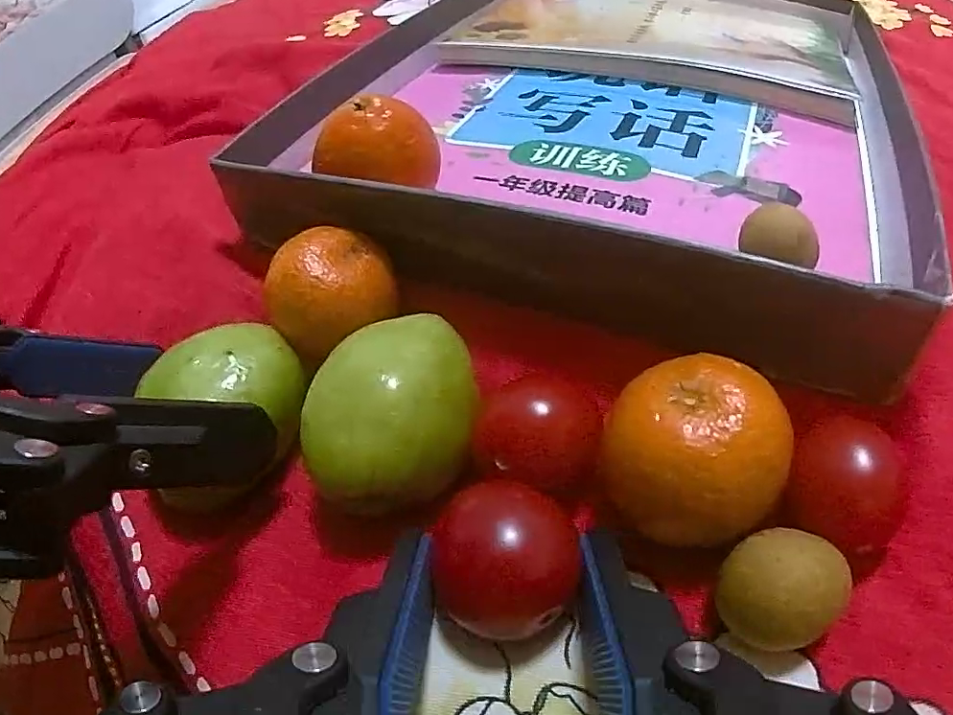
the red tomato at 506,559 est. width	2.9 cm
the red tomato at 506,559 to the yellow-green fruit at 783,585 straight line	5.3 cm
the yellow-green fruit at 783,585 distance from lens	9.8 cm
